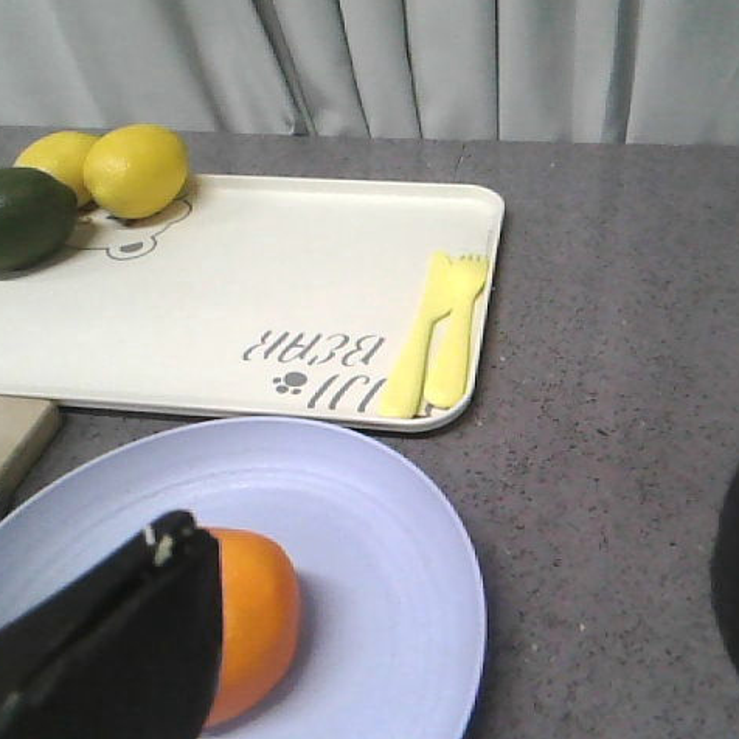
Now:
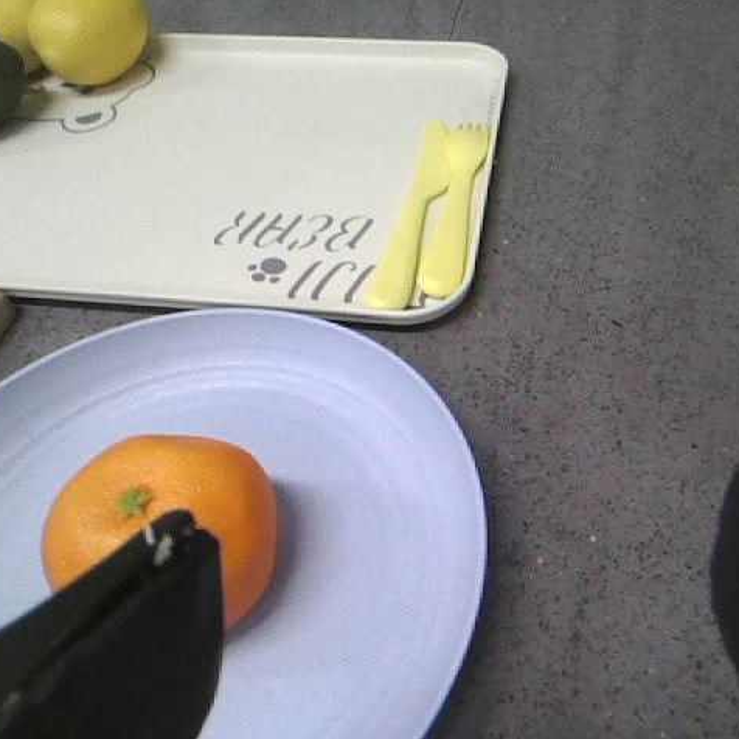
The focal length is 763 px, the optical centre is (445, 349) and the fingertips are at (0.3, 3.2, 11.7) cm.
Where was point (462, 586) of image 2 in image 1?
[464, 666]
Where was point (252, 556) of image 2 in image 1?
[276, 638]
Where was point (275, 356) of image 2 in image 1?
[296, 459]
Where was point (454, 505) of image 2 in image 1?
[456, 593]
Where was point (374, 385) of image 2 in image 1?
[385, 485]
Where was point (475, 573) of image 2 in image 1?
[476, 655]
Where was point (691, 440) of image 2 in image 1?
[670, 538]
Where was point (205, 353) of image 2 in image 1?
[234, 457]
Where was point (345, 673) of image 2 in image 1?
out of view
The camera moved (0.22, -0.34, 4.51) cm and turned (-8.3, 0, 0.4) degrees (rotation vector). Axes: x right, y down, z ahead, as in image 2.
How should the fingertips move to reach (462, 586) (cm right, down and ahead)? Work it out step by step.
In image 1: (464, 666)
Lens distortion: small
With the camera's turn undone = (464, 666) rotated by (8.3, 0, -0.4) degrees = (465, 543)
Parallax in y = 543 − 586 = -43 px
Pixels from centre = 543 − 349 = 194 px
Depth = (focal length × move down − pixels from centre × move ahead) / parallax = (763 × (-0.34) − 194 × 4.51) / (-43) = (-259.42 − 874.94) / (-43) = -1134.36 / (-43) = 26.4 cm
Right of the camera = (x − centre x) × depth / focal length = (462 − 445) × 26.4 / 763 = 0.6 cm
Down from the camera = (y − centre y) × depth / focal length = (586 − 349) × 26.4 / 763 = 8.2 cm
Offset = (right, down, depth) − fingertips = (0.6, 8.2, 26.4) − (0.3, 3.2, 11.7) = (0.3, 5.0, 14.7) cm
Between the fingers? no
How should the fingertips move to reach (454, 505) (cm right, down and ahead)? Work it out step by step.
In image 1: (456, 593)
Lens distortion: small
With the camera's turn undone = (456, 593) rotated by (8.3, 0, -0.4) degrees = (457, 476)
Parallax in y = 476 − 505 = -29 px
Pixels from centre = 476 − 349 = 127 px
Depth = (focal length × move down − pixels from centre × move ahead) / parallax = (763 × (-0.34) − 127 × 4.51) / (-29) = (-259.42 − 572.77) / (-29) = -832.19 / (-29) = 28.7 cm
Right of the camera = (x − centre x) × depth / focal length = (454 − 445) × 28.7 / 763 = 0.3 cm
Down from the camera = (y − centre y) × depth / focal length = (505 − 349) × 28.7 / 763 = 5.9 cm
Offset = (right, down, depth) − fingertips = (0.3, 5.9, 28.7) − (0.3, 3.2, 11.7) = (0.0, 2.7, 17.0) cm
Between the fingers? no
